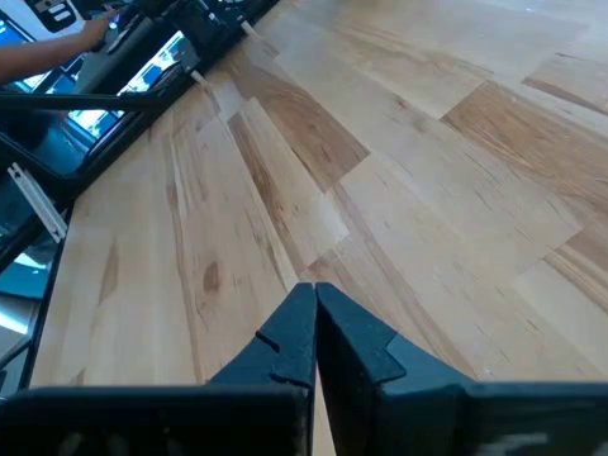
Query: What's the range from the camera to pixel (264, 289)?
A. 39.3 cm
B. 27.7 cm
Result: B
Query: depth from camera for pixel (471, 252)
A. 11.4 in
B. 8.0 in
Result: B
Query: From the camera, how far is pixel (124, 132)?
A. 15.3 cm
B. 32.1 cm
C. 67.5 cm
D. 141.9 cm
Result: C
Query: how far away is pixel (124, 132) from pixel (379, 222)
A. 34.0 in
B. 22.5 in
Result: B
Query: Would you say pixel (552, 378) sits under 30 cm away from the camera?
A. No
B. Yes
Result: B
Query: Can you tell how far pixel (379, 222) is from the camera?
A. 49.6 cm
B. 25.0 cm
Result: B
